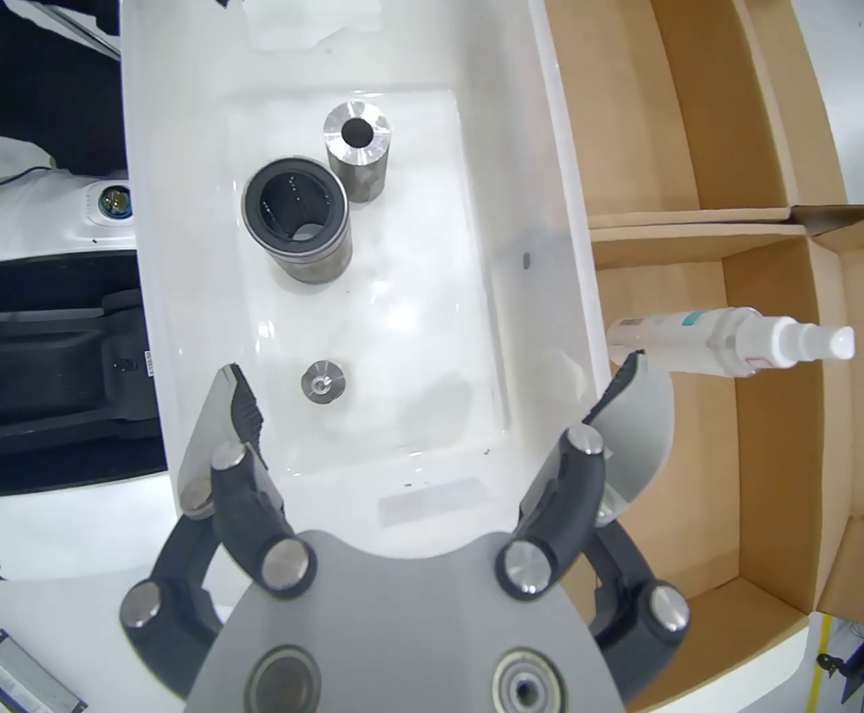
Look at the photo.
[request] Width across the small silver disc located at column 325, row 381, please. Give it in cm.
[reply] 2.5 centimetres
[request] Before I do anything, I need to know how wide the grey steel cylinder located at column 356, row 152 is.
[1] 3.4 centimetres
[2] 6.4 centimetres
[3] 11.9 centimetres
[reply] [1]
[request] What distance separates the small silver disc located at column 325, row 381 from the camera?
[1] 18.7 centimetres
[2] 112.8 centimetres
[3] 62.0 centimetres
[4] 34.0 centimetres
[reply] [1]
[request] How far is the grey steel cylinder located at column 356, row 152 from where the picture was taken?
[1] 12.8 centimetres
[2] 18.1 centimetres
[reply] [2]
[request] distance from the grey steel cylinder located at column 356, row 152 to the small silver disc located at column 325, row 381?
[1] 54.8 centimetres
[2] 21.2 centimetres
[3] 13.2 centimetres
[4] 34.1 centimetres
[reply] [3]
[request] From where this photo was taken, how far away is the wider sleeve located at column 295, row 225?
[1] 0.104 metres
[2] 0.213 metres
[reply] [2]
